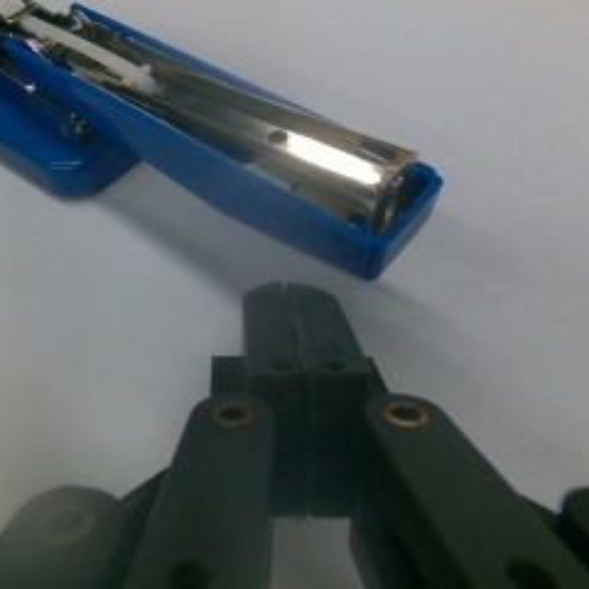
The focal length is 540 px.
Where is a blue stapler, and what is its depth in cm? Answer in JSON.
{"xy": [74, 94], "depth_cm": 13.4}
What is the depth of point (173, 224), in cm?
14.3
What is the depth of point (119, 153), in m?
0.148
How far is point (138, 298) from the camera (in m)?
0.131
